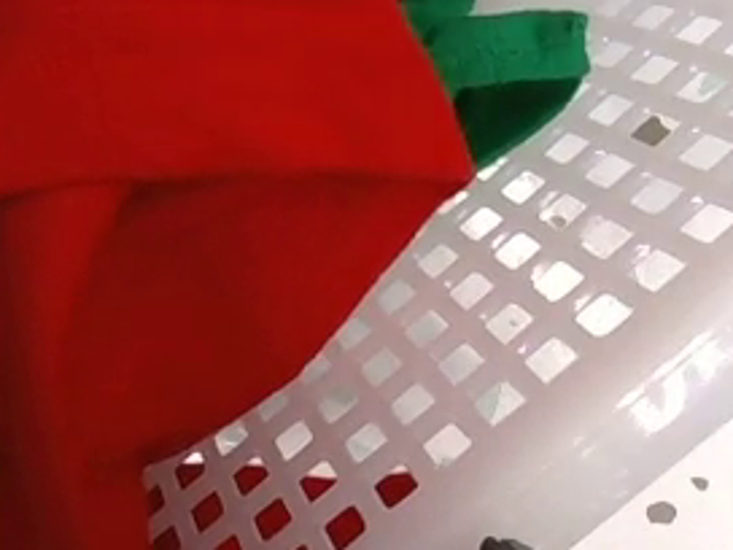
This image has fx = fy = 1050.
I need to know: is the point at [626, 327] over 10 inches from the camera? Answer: no
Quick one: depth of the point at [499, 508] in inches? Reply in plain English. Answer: Estimated at 6.0 inches.
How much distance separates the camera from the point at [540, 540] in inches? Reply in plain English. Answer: About 6.0 inches from the camera.
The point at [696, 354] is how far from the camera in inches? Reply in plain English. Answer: The camera is 6.0 inches from the point at [696, 354].
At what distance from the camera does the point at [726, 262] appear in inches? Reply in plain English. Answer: It's about 6.1 inches away.
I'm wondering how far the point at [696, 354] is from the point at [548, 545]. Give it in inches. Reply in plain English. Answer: Roughly 1.3 inches.
